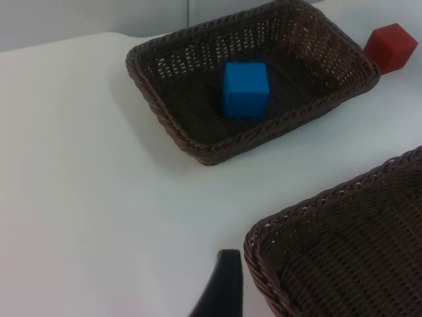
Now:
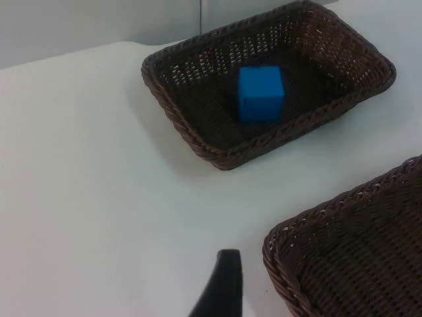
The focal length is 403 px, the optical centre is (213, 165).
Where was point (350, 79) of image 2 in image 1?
[335, 78]
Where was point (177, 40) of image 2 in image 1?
[164, 33]
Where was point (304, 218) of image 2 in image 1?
[286, 214]
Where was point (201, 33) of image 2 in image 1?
[188, 26]
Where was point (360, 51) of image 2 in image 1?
[345, 51]
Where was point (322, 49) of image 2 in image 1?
[308, 47]
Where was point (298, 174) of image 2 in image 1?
[281, 171]
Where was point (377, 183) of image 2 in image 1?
[358, 181]
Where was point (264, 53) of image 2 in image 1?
[250, 49]
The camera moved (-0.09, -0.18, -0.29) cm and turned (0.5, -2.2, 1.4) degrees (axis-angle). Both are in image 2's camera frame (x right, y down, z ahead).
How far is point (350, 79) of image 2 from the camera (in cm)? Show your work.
Same point in image 1: (335, 78)
Lens distortion: small
Without the rotation = (335, 78) rotated by (-0.5, 2.2, -1.4) degrees = (350, 77)
Shift in y = 77 − 79 = -2 px, too small to triangulate
Depth by eye ≈ 56.7 cm
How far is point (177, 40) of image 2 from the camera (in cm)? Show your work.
Same point in image 1: (164, 33)
Lens distortion: small
Without the rotation = (164, 33) rotated by (-0.5, 2.2, -1.4) degrees = (177, 38)
Shift in y = 38 − 40 = -2 px, too small to triangulate
Depth by eye ≈ 68.1 cm
